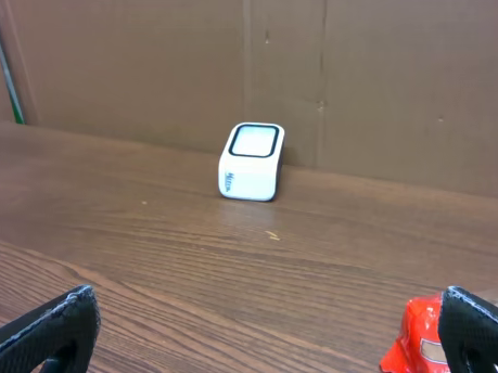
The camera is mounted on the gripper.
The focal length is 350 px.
Counting items across the picture from one side, which side, left or right, should you count from for the red pack to be counted before the scanner? -> Right.
To retreat from the red pack, should a gripper at the image's centre head left or right in the picture? -> Left.
For the scanner and the red pack to be equally far from the camera by moving only the scanner, should the scanner go away from the camera or toward the camera? -> Toward the camera.
Would the scanner lead if the red pack and the scanner got reeled in toward the camera together? -> No.
